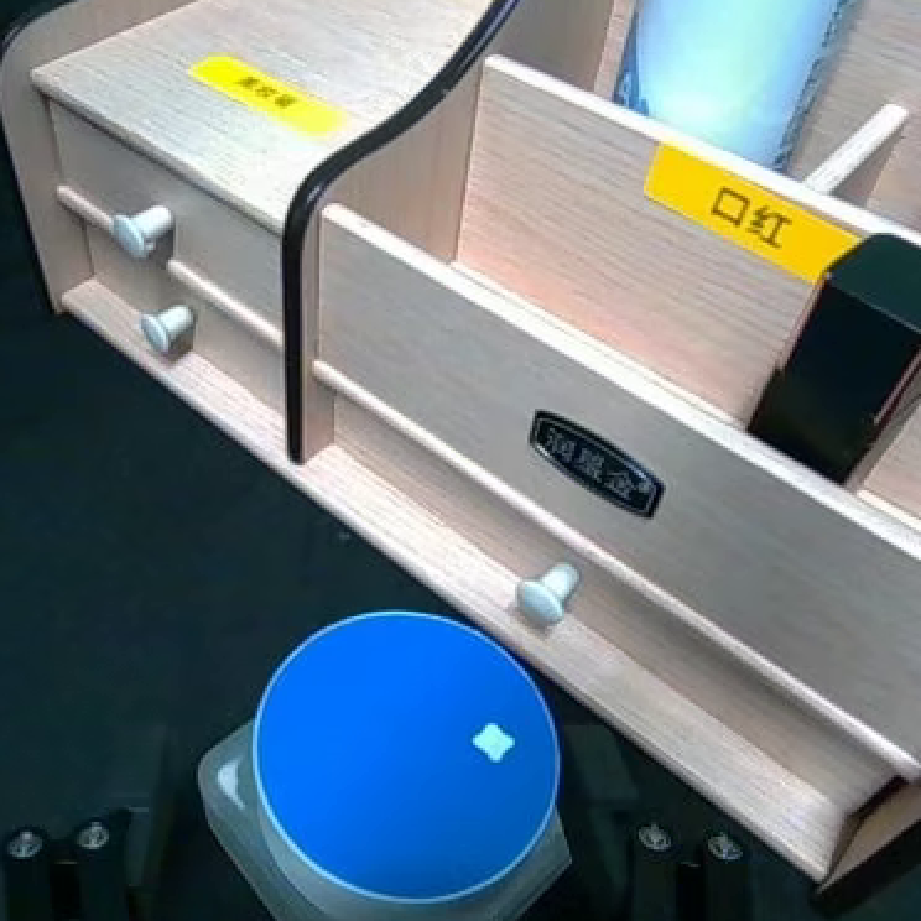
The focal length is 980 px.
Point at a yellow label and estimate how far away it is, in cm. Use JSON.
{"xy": [748, 209], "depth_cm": 20.4}
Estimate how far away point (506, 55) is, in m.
0.237
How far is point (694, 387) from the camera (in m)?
0.240
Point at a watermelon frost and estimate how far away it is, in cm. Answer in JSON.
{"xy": [409, 751], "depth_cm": 16.9}
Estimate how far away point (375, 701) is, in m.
0.176
